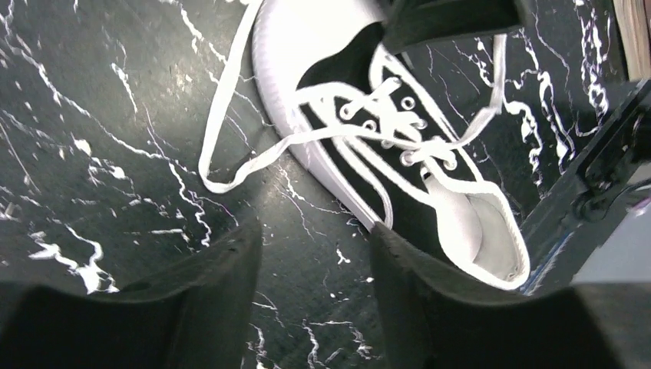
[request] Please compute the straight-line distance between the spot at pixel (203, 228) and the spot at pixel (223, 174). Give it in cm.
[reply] 4 cm
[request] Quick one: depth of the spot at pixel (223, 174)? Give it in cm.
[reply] 22 cm
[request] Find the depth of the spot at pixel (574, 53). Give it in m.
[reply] 0.33 m
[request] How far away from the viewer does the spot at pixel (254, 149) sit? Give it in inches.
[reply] 9 in
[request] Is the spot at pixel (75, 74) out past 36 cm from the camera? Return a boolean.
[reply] false
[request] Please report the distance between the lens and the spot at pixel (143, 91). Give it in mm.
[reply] 191 mm
